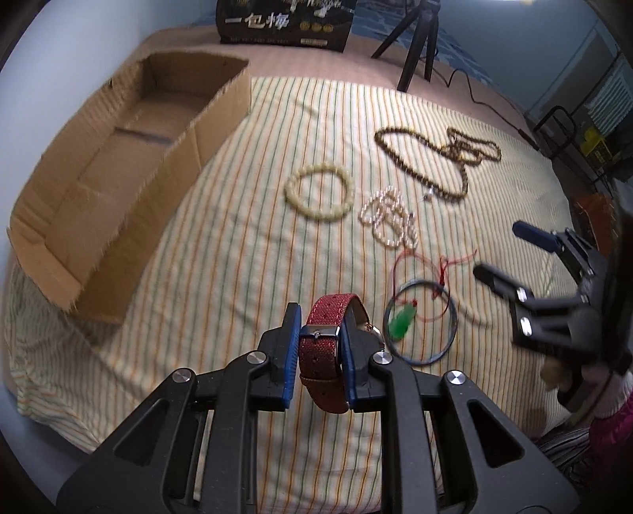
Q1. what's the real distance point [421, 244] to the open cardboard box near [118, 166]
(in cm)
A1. 30 centimetres.

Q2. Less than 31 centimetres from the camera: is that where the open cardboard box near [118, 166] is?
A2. Yes.

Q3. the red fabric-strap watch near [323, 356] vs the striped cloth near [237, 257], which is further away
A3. The striped cloth.

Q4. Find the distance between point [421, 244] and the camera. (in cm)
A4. 20 centimetres.

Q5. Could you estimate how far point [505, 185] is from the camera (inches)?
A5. 10 inches.

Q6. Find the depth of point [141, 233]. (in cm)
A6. 13 centimetres.

